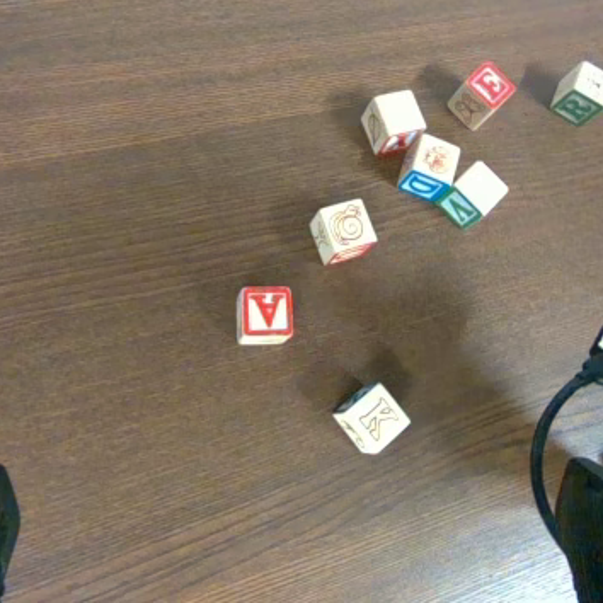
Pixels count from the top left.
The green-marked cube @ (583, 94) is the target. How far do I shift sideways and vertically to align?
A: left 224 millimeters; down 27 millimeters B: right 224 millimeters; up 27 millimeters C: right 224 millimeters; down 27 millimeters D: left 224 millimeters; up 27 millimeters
B
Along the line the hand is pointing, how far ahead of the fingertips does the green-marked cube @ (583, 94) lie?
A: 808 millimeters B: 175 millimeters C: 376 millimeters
C
